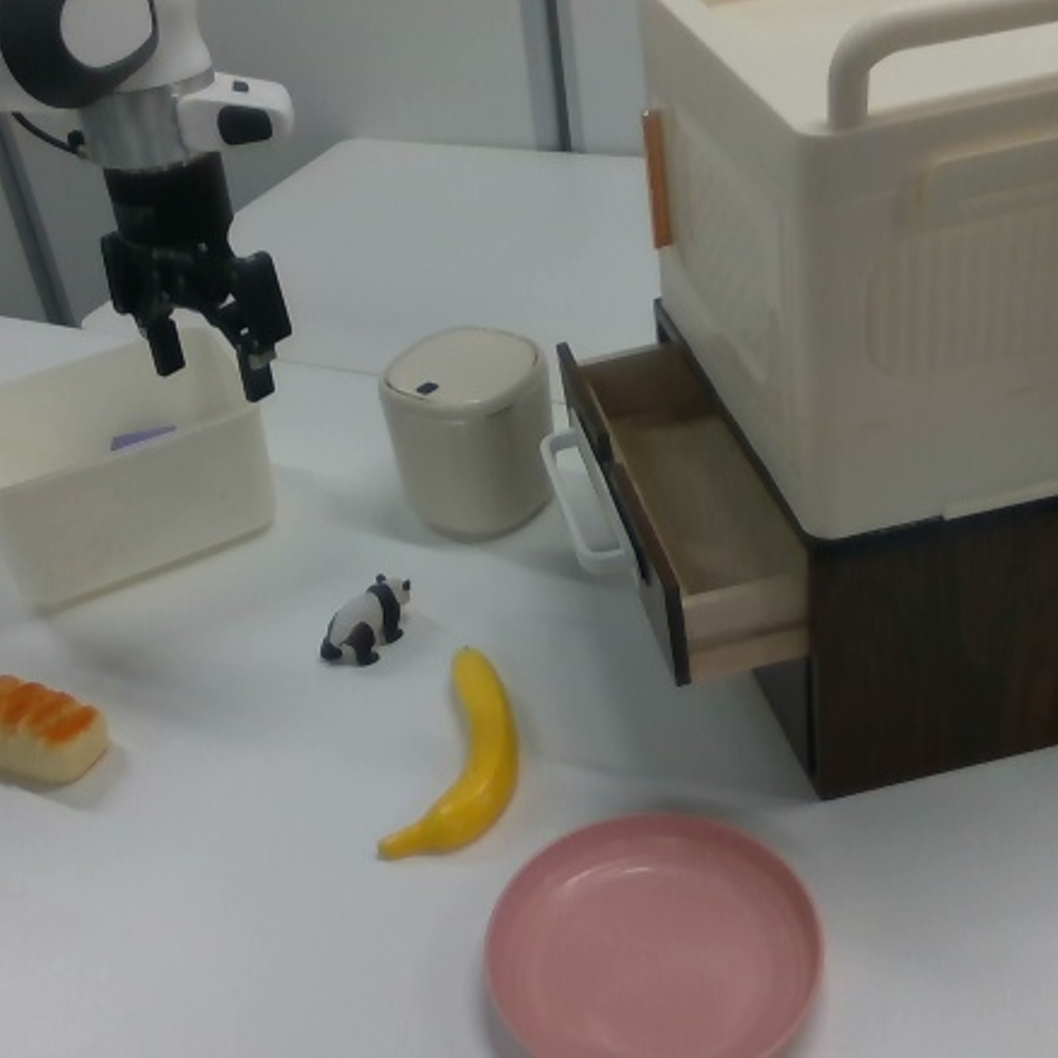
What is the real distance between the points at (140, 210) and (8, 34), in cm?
16.6
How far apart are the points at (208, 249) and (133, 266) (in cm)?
9.2
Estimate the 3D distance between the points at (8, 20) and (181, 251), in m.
0.21
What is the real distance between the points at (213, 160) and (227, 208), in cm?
3.2
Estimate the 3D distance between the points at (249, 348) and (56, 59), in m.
0.24
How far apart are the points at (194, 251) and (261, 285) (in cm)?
5.0
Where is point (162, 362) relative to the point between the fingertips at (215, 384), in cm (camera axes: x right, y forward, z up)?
-4.0, 1.4, 1.6
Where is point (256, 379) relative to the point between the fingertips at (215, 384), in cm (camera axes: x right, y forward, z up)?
3.6, -4.3, 0.0
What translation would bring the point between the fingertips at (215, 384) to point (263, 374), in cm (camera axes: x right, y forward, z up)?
4.1, -4.3, 0.4
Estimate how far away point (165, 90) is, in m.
0.88
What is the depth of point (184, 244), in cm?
93.4
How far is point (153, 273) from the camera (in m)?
0.97
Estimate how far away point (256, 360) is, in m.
0.97
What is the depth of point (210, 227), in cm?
93.9
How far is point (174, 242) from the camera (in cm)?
93.1
